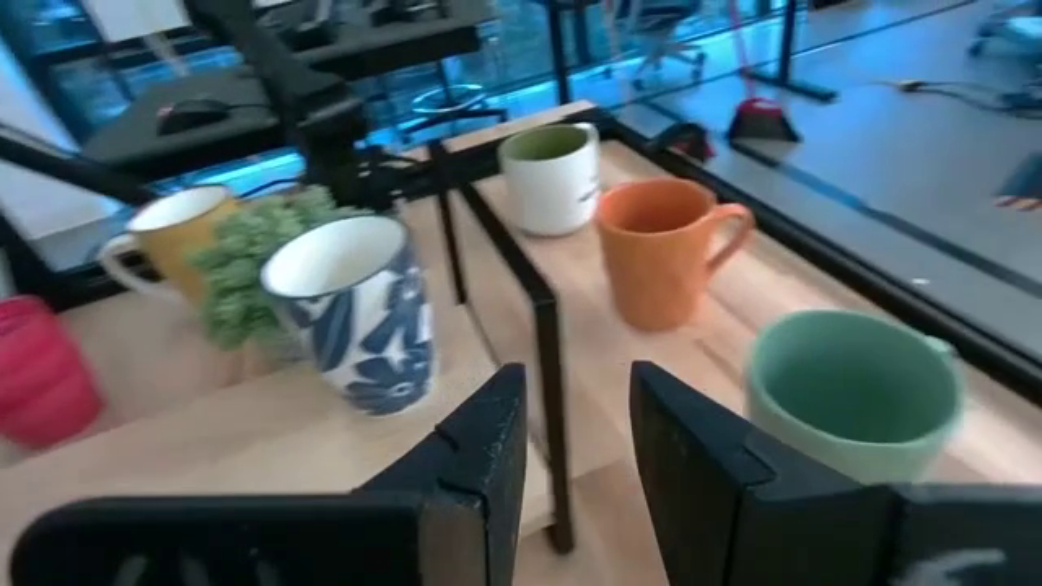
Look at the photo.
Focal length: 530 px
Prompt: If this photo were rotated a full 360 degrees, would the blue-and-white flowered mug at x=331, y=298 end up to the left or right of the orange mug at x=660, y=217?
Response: left

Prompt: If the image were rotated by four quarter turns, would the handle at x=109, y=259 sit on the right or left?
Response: left

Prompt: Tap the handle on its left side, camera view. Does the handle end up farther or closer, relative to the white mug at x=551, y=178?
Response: closer

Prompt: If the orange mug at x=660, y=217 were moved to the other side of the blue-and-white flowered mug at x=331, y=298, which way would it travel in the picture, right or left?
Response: left

